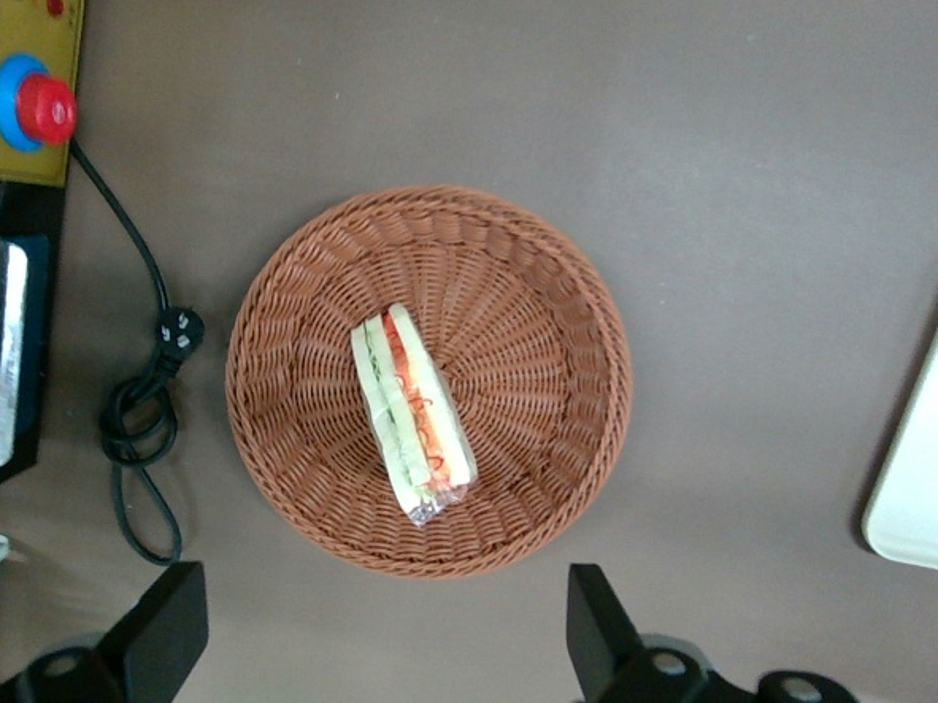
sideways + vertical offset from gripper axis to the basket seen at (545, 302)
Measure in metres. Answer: 0.096 metres to the right; 0.056 metres up
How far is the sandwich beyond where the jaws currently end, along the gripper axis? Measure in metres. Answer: 0.249 metres
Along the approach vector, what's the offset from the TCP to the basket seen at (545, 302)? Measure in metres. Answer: 0.318 metres
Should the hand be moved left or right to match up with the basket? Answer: right
